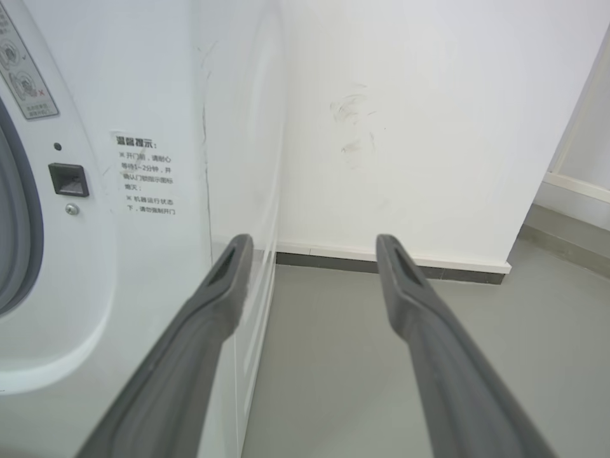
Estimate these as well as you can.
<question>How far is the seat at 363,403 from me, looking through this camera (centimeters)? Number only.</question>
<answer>not in frame</answer>
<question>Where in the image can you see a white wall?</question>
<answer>412,127</answer>
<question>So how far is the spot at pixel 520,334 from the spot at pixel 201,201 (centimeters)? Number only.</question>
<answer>88.6</answer>
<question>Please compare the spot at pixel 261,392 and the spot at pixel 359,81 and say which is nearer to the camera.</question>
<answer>spot at pixel 261,392</answer>
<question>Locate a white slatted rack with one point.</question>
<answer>white slatted rack not visible</answer>
